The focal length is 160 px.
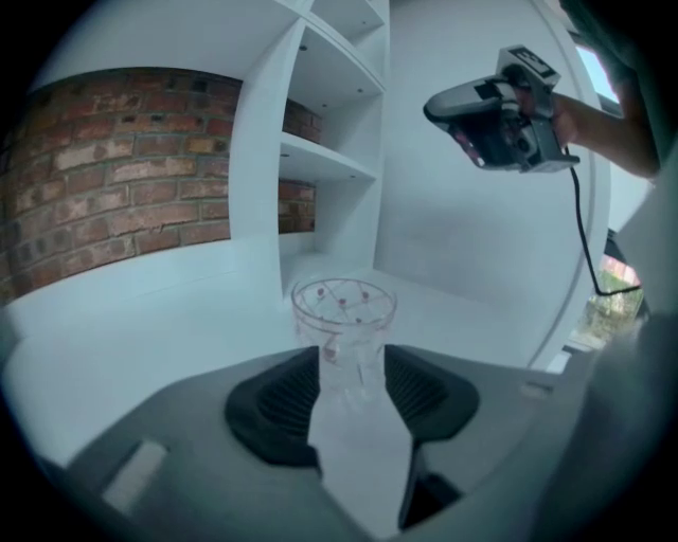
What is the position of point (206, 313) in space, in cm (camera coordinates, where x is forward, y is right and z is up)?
(20.6, -22.3, -7.3)

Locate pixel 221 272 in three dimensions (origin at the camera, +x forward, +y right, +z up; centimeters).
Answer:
(31.9, -28.5, -0.8)

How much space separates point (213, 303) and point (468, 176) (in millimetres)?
821

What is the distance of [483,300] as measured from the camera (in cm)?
50.9

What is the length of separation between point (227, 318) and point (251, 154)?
25.5cm

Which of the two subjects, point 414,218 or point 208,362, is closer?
point 208,362

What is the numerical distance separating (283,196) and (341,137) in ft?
0.832

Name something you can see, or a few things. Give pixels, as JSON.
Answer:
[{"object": "brick wall", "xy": [106, 179]}, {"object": "clear glass cup", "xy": [344, 318]}, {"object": "black cable", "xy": [582, 234]}]

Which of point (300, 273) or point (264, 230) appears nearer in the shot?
point (264, 230)

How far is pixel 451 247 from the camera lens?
0.549m

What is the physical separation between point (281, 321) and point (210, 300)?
0.149 metres

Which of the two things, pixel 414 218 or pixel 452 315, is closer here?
pixel 452 315

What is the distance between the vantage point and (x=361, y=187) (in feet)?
1.269

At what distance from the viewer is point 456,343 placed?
20.5 cm

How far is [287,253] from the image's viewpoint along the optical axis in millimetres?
470

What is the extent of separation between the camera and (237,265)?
0.323 metres

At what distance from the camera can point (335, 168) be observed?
28.4 cm

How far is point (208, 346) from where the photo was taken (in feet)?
0.512
